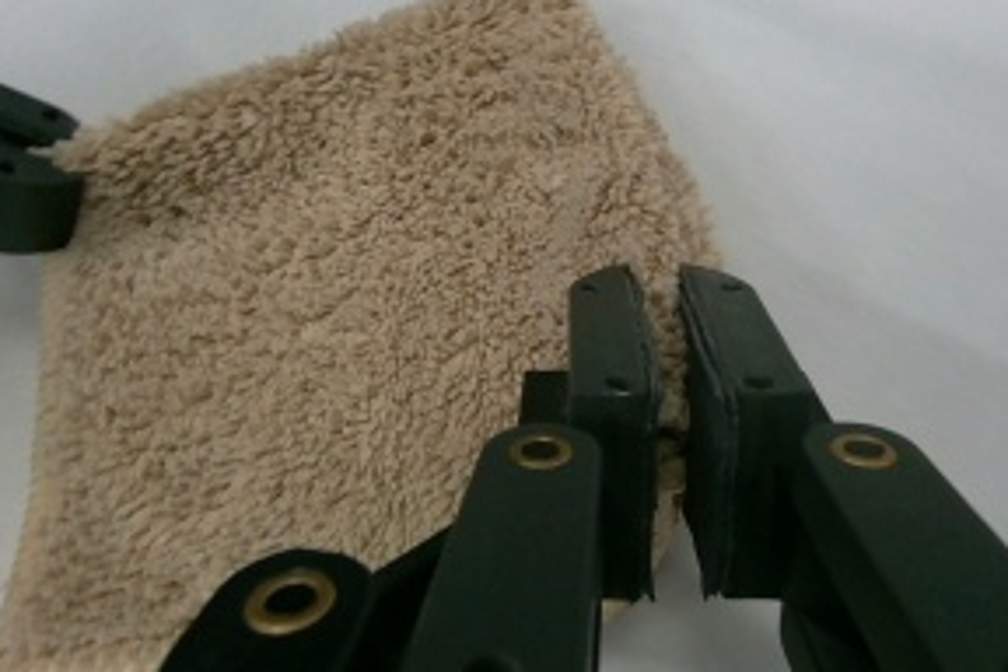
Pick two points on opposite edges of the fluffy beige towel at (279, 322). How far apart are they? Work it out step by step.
Actual size ≈ 12.1 cm
Endpoints: (37, 454), (652, 120)
Size in the image = sqrt((652 - 37)^2 + (454 - 120)^2) = 700 px
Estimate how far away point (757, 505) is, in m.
0.075
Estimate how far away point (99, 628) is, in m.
0.097
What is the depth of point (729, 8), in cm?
18.0
